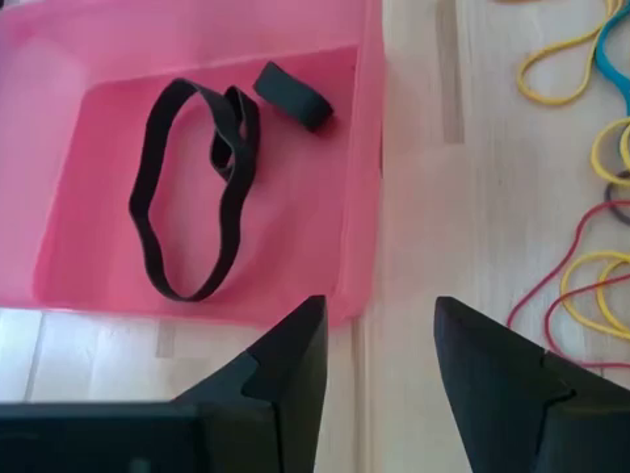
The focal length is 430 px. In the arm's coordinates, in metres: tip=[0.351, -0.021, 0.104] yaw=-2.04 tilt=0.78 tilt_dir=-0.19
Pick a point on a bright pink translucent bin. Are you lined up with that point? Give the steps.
Bright pink translucent bin: pixel (29, 241)
Spot straight below the gripper: (423, 358)
Gap right in the picture ≈ -0.254 m
Gap up in the picture ≈ 0.084 m
Picture right, in the arm's axes = (cos(yaw), sin(yaw)) = (cos(-2.04), sin(-2.04)) = (-0.452, -0.892)
Picture up, in the arm's axes = (-sin(yaw), cos(yaw)) = (0.892, -0.452)
Move = gap right × picture right + gap up × picture up = -0.254 × (-0.452, -0.892) + 0.084 × (0.892, -0.452) = (0.190, 0.189) m
New position = tip + move = (0.351, -0.021) + (0.190, 0.189) = (0.541, 0.168) m
Distance to move = √(0.190² + 0.189²) = 0.268 m
Lined up (within 0.02 m)? 0.268 ≥ 0.02, so no
